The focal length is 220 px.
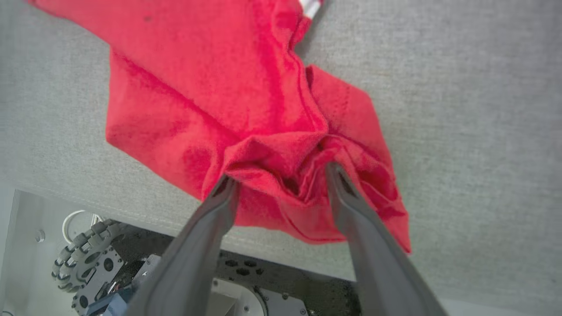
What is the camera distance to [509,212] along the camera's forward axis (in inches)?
3.87

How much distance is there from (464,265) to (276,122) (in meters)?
0.124

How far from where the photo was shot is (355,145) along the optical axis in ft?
0.333

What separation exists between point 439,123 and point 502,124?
0.093 ft

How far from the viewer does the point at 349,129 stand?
102mm

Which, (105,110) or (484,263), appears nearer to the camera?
(484,263)

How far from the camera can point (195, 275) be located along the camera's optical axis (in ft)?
0.198

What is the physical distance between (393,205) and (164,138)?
12.5 cm

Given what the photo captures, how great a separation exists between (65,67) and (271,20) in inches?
7.14

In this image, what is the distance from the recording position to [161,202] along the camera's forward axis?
15.4cm

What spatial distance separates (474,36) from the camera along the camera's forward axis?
0.099m

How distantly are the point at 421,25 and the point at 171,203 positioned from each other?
0.185m

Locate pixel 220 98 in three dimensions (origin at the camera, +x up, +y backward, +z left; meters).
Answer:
(0.030, -0.112, 0.031)

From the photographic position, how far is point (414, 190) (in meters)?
0.108

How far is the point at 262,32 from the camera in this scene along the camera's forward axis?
4.32 inches

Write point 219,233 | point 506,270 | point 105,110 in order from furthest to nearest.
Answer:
point 105,110
point 506,270
point 219,233

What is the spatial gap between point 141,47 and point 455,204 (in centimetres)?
18.4

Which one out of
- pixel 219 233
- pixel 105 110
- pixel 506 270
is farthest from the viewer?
pixel 105 110

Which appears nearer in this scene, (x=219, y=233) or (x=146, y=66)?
(x=219, y=233)

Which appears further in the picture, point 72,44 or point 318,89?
point 72,44

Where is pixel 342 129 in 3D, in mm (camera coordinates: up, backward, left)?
(12, -102, -30)

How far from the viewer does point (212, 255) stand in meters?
0.071

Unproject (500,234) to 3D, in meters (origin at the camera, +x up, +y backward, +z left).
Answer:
(-0.039, -0.100, -0.110)
